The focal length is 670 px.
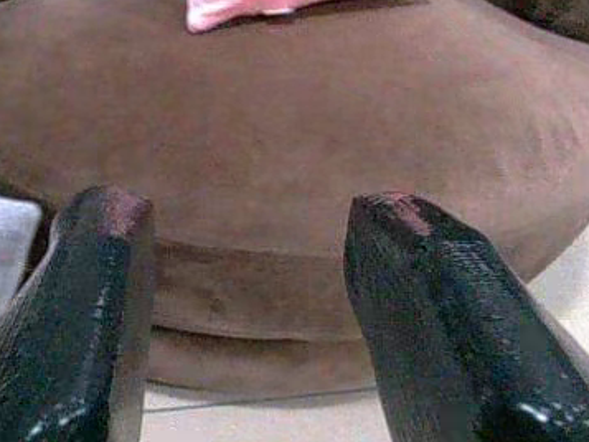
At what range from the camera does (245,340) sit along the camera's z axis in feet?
2.249

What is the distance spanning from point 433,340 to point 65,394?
0.124 feet

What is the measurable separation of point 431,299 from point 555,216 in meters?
0.613

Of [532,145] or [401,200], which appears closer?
[401,200]

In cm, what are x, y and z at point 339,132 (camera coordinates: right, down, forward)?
(3.7, -7.5, 58.0)

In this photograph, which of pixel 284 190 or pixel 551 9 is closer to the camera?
pixel 284 190

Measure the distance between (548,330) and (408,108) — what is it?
22.00 inches

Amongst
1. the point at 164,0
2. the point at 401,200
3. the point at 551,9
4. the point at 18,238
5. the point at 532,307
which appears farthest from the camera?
the point at 551,9

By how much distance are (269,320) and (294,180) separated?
5.91 inches

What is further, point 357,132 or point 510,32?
point 510,32

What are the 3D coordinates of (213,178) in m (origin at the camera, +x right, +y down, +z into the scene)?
(-0.067, -0.034, 0.544)

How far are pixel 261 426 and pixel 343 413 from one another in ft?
0.331

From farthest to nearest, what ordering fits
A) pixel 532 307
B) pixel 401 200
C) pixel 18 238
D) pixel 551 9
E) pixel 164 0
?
1. pixel 551 9
2. pixel 164 0
3. pixel 18 238
4. pixel 401 200
5. pixel 532 307

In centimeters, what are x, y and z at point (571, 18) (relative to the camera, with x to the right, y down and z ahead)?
(30.9, -22.8, 78.6)

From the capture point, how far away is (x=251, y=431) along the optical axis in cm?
79.9

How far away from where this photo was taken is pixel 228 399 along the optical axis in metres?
0.816

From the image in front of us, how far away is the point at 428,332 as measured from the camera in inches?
2.97

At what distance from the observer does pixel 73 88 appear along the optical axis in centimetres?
56.8

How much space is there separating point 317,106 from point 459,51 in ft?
0.602

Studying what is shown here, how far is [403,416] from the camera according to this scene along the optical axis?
0.087 meters

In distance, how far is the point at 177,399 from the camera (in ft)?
2.638

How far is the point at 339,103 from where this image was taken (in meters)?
0.595

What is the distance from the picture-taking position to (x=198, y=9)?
0.615 m
